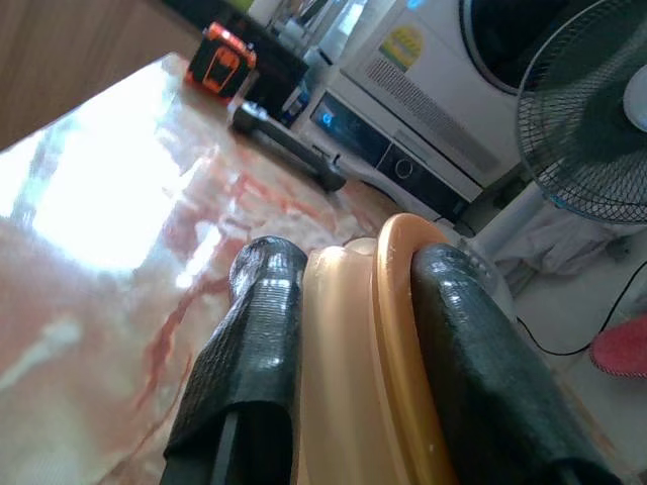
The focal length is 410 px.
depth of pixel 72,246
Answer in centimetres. 24.7 centimetres
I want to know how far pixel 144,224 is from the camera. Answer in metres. 0.306 metres
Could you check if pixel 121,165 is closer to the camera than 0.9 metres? yes
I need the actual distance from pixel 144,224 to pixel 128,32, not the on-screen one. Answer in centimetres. 81.2 centimetres
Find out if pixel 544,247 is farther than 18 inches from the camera yes
